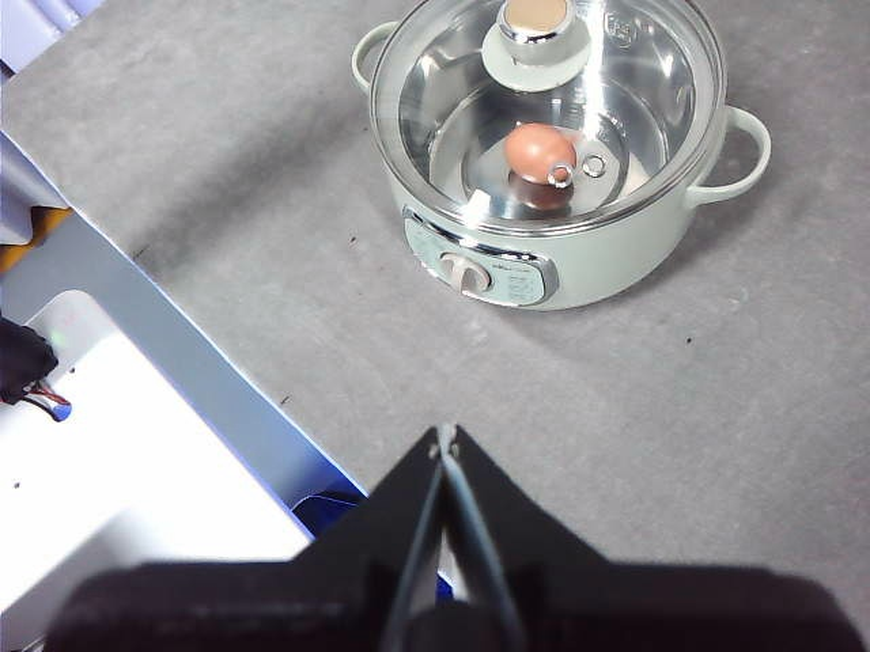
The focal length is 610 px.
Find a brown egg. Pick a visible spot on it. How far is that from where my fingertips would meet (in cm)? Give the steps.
Where the fingertips would meet: at (445, 442), depth ≈ 13.4 cm
Brown egg: at (536, 146), depth ≈ 46.0 cm
Ahead = object depth - fingertip depth = 46.0 - 13.4 = 32.6 cm
Right of the fingertips ≈ 6.8 cm
Down from the fingertips ≈ -15.9 cm
Straight-line distance = √(ahead² + right² + down²) = √(32.6² + 6.8² + (-15.9)²) = 36.9 cm
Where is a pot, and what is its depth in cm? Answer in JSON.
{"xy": [623, 75], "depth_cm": 47.6}
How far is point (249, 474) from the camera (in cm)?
49.3
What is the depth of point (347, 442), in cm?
49.1
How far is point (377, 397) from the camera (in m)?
0.502
